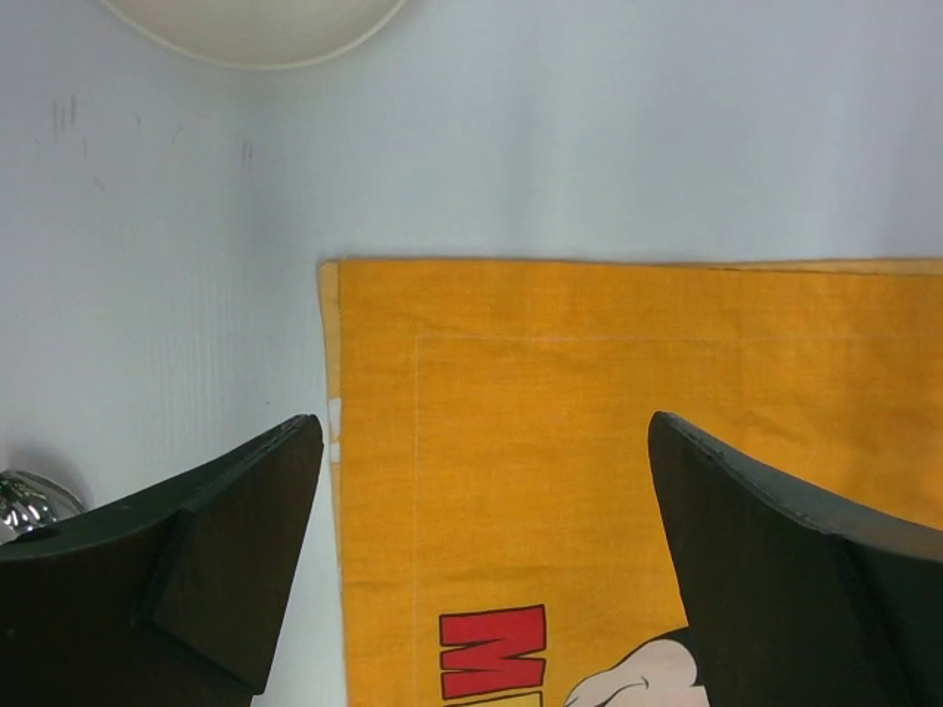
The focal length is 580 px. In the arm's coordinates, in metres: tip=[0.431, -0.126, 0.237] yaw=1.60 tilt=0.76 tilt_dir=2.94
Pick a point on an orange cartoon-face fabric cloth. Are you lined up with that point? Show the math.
Orange cartoon-face fabric cloth: pixel (498, 389)
Where the gripper would land, going straight down: (413, 340)
Gap right in the picture ≈ 0.054 m
Gap up in the picture ≈ -0.033 m
Picture right, in the arm's axes = (cos(yaw), sin(yaw)) = (cos(1.60), sin(1.60)) = (-0.029, 1.000)
Picture up, in the arm's axes = (-sin(yaw), cos(yaw)) = (-1.000, -0.029)
Move = gap right × picture right + gap up × picture up = 0.054 × (-0.029, 1.000) + (-0.033) × (-1.000, -0.029) = (0.031, 0.055) m
Target = tip + move = (0.431, -0.126) + (0.031, 0.055) = (0.462, -0.071) m
Length of the move = √(0.031² + 0.055²) = 0.063 m
Lined up (within 0.02 m)? 0.063 ≥ 0.02, so no
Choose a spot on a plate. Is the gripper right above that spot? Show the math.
Plate: pixel (227, 33)
Where the gripper would land, going straight down: (413, 340)
Gap right in the picture ≈ -0.098 m
Gap up in the picture ≈ 0.173 m
Picture right, in the arm's axes = (cos(yaw), sin(yaw)) = (cos(1.60), sin(1.60)) = (-0.029, 1.000)
Picture up, in the arm's axes = (-sin(yaw), cos(yaw)) = (-1.000, -0.029)
Move = gap right × picture right + gap up × picture up = -0.098 × (-0.029, 1.000) + 0.173 × (-1.000, -0.029) = (-0.170, -0.103) m
Target = tip + move = (0.431, -0.126) + (-0.170, -0.103) = (0.261, -0.229) m
Length of the move = √((-0.170)² + (-0.103)²) = 0.199 m
Lined up (within 0.02 m)? 0.199 ≥ 0.02, so no
